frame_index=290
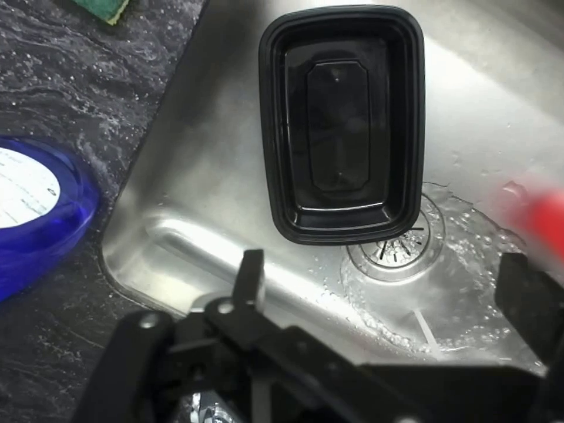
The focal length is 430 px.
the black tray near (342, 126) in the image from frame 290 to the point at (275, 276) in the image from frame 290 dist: 7.2 in
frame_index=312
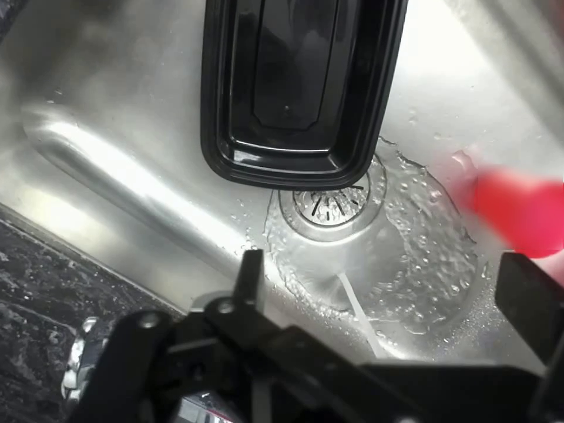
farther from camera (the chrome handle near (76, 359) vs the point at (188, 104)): the point at (188, 104)
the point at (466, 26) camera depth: 15.3 in
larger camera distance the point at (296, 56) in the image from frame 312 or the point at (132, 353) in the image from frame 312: the point at (296, 56) in the image from frame 312
